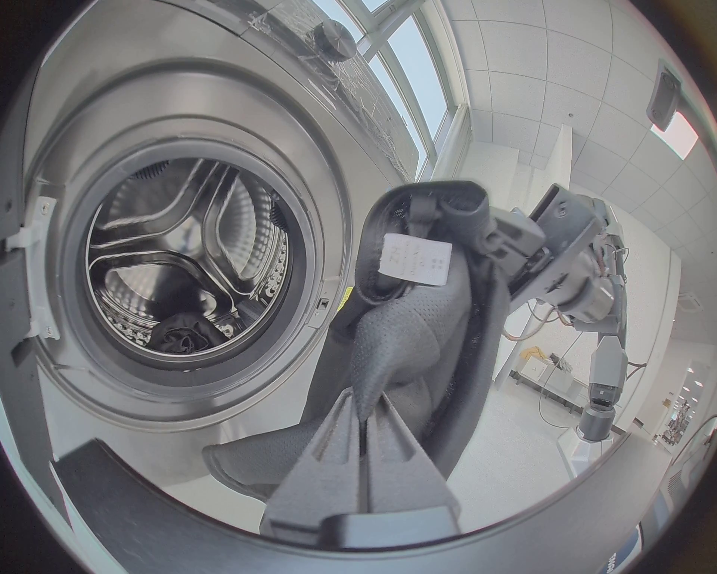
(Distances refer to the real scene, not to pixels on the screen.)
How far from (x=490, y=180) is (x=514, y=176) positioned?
0.424 metres

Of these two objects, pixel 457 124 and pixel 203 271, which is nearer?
pixel 203 271

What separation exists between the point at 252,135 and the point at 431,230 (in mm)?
197

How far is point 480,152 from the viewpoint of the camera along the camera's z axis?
2135 millimetres

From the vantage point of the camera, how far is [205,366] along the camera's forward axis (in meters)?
0.256

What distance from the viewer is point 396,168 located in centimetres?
31.3

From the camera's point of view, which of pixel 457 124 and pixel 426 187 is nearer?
pixel 426 187

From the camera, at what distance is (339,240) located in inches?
12.10

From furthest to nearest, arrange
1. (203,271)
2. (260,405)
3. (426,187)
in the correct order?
(203,271) > (260,405) > (426,187)

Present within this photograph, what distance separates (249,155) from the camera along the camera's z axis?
15.2 cm

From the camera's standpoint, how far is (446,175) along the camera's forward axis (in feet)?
6.119

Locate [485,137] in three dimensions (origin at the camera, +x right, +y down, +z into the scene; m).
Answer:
(1.835, -2.154, 2.035)

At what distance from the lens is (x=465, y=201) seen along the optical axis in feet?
0.264

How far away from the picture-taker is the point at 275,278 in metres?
0.518

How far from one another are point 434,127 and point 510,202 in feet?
4.535

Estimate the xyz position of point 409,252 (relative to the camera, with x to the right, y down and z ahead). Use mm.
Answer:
(25, -16, 89)

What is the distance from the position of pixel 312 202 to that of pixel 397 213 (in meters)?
0.185

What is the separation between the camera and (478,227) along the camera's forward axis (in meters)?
0.082

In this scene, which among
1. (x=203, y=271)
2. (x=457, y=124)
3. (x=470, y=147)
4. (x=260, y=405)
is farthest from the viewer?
(x=470, y=147)

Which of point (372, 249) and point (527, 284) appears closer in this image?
point (372, 249)

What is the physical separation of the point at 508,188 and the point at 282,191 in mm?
2952

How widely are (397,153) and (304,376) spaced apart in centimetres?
47.8

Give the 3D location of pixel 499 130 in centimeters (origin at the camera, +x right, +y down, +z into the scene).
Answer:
(189.1, -208.2, 177.0)
